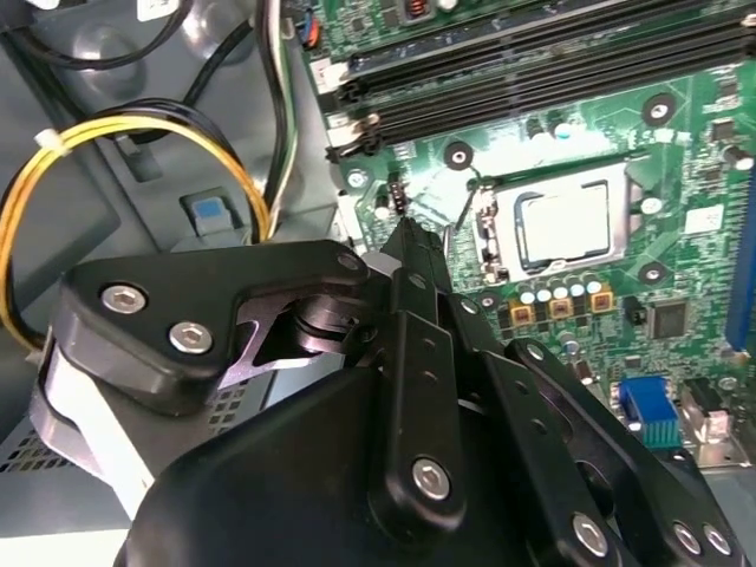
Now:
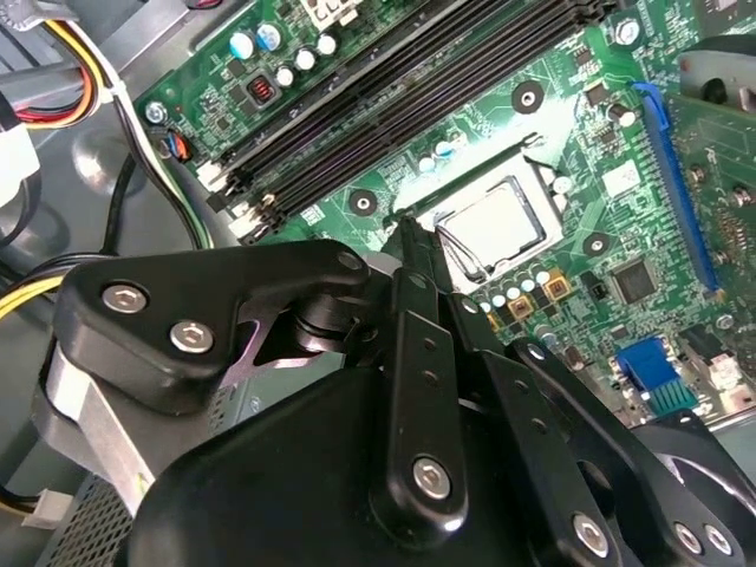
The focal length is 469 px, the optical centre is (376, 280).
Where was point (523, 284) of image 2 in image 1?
[573, 287]
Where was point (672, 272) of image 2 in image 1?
[705, 322]
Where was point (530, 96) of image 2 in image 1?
[662, 109]
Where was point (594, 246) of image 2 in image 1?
[649, 274]
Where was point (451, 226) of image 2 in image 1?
[533, 209]
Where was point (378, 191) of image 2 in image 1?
[478, 150]
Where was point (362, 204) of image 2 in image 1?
[456, 158]
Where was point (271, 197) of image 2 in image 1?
[375, 118]
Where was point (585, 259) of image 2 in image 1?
[635, 283]
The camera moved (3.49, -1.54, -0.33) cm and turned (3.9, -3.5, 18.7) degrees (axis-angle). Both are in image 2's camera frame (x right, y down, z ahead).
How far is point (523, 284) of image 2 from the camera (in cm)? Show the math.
Match in image 1: (573, 287)
Lens distortion: small
With the camera's turn undone = (573, 287) rotated by (-3.9, 3.5, -18.7) degrees = (604, 249)
Disparity in x = 604 - 523 = 81 px
Pixels from centre = 604 - 376 = 228 px
Depth = (focal length * move right - pixels from centre * move ahead) / disparity = (469 * 3.49 - 228 * (-0.33)) / 81 = (1636.81 - (-75.24)) / 81 = 1712.05 / 81 = 21.1 cm
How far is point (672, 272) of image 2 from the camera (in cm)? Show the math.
Match in image 1: (705, 322)
Lens distortion: small
With the camera's turn undone = (705, 322) rotated by (-3.9, 3.5, -18.7) degrees = (751, 238)
Disparity in x = 751 - 672 = 79 px
Pixels from centre = 751 - 376 = 375 px
Depth = (focal length * move right - pixels from centre * move ahead) / disparity = (469 * 3.49 - 375 * (-0.33)) / 79 = (1636.81 - (-123.75)) / 79 = 1760.56 / 79 = 22.3 cm
